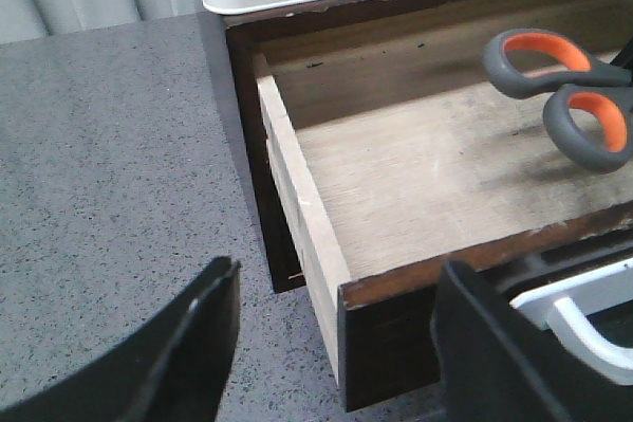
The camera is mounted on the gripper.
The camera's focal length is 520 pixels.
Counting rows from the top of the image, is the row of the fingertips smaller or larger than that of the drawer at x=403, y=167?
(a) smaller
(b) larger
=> (b)
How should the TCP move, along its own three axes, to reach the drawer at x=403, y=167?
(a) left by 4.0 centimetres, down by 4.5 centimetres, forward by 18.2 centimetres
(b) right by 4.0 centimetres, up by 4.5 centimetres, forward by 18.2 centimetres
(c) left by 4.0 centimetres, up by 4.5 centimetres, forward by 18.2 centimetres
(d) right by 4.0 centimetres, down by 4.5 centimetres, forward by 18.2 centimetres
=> (d)
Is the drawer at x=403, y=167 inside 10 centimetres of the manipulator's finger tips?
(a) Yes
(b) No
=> (b)
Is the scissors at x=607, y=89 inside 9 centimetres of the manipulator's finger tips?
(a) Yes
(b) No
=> (b)
